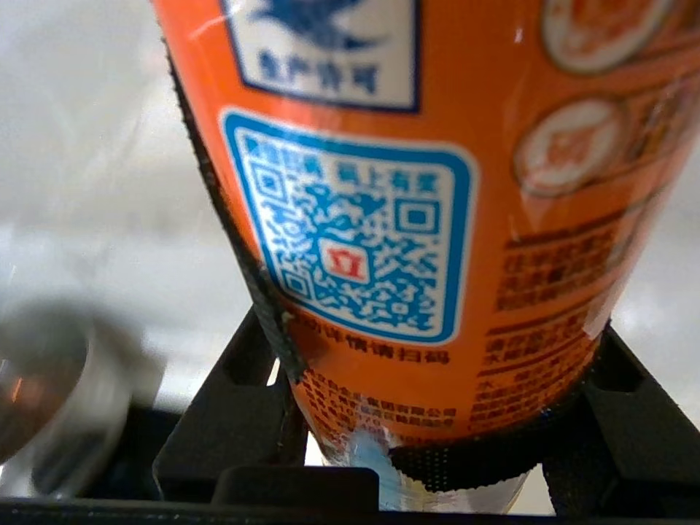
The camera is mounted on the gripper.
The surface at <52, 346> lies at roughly 61.9 cm from the camera.
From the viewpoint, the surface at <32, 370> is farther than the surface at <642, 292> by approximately 21.0 cm.
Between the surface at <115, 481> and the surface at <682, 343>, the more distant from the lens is the surface at <115, 481>.
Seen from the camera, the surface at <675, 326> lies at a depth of 40.9 cm.
